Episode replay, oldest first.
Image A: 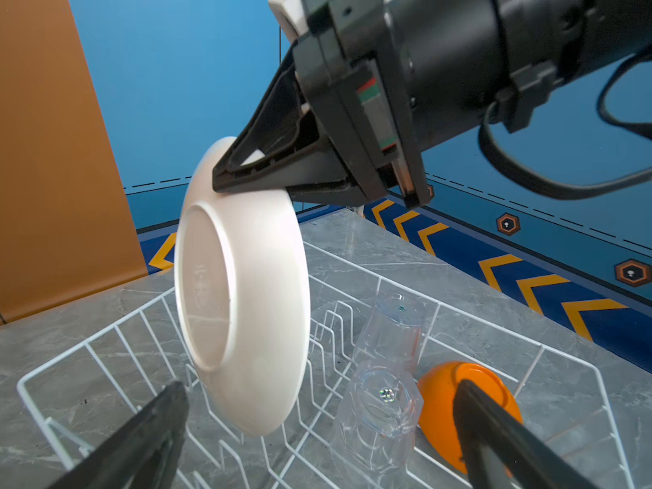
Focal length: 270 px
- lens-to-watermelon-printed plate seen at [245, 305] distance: 5 inches
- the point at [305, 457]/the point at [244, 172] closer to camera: the point at [244, 172]
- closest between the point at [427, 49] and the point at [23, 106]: the point at [427, 49]
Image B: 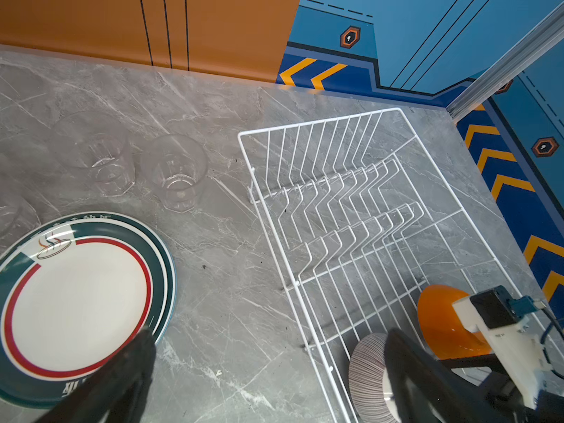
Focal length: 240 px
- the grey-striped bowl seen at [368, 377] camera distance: 12 inches
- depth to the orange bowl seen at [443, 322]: 15 inches
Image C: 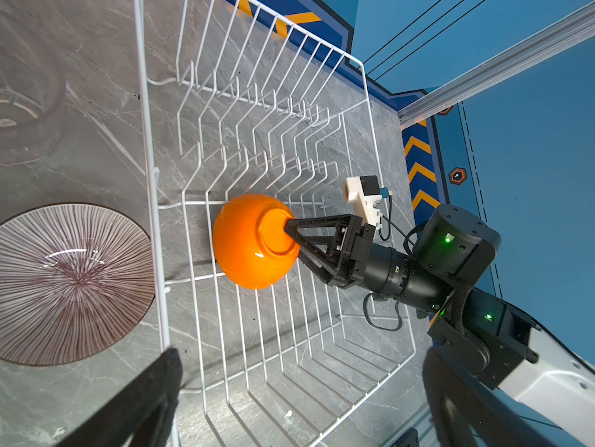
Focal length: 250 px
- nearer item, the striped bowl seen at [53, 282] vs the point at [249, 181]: the striped bowl seen at [53, 282]
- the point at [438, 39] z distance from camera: 21 inches
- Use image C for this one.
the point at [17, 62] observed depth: 9 inches
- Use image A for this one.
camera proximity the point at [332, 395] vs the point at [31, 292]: the point at [332, 395]
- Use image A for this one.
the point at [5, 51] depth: 13 inches
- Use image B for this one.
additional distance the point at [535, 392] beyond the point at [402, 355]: 5 inches
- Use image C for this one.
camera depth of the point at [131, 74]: 12 inches
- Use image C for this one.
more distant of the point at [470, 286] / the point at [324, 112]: the point at [324, 112]
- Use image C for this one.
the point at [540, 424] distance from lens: 21 inches
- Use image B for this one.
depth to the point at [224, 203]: 16 inches
